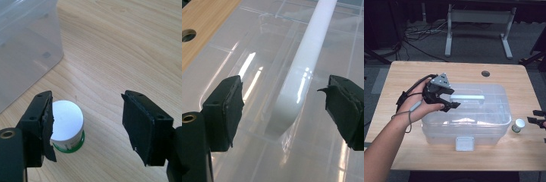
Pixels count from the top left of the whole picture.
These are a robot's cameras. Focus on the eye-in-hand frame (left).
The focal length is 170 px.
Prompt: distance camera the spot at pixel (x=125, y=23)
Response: Approx. 30.5 cm.

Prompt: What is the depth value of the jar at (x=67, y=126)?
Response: Approx. 14.9 cm.

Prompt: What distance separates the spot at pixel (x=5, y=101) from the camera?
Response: Approx. 20.7 cm.

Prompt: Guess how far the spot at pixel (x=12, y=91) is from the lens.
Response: Approx. 20.7 cm.

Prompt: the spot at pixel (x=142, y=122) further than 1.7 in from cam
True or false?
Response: True.

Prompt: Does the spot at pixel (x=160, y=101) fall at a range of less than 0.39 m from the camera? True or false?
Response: True.

